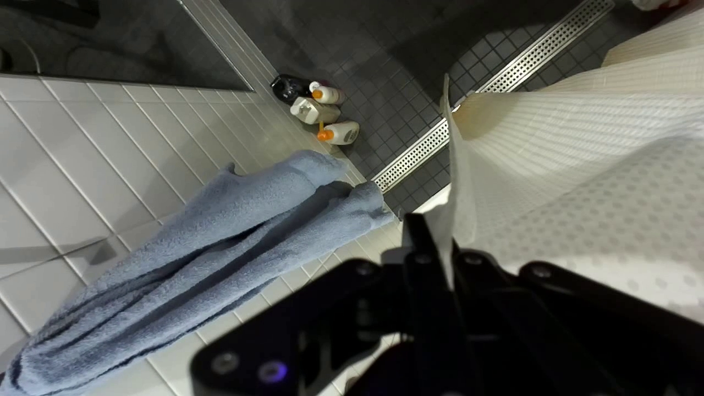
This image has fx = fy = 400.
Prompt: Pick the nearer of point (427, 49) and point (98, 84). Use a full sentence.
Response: Checking point (427, 49) against point (98, 84), the one with less depth is point (98, 84).

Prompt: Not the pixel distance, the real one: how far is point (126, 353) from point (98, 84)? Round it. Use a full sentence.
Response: Point (98, 84) lies at a distance from point (126, 353) of about 54 centimetres.

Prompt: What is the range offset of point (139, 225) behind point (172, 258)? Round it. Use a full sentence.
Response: In this image, point (139, 225) is behind point (172, 258) by roughly 15 centimetres.

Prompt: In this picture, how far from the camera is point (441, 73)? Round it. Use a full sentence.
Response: Point (441, 73) appears at a camera distance of 140 centimetres.

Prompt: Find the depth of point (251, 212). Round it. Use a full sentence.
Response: Point (251, 212) lies at roughly 54 centimetres from the camera.

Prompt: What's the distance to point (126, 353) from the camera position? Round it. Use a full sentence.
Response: By my estimate, point (126, 353) is 34 centimetres from the camera.

